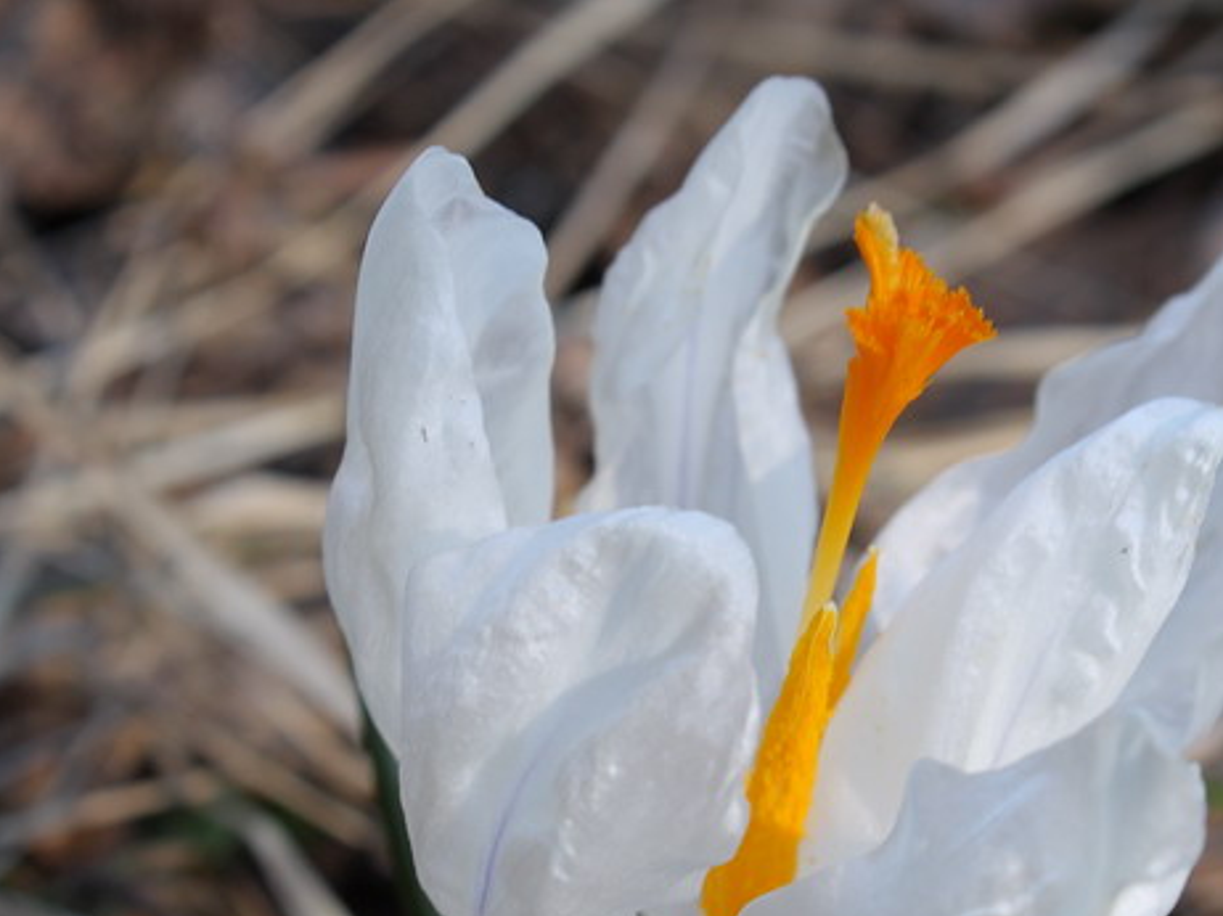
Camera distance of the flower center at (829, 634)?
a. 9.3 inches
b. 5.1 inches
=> a. 9.3 inches
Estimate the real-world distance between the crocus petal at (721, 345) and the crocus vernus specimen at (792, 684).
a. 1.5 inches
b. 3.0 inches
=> a. 1.5 inches
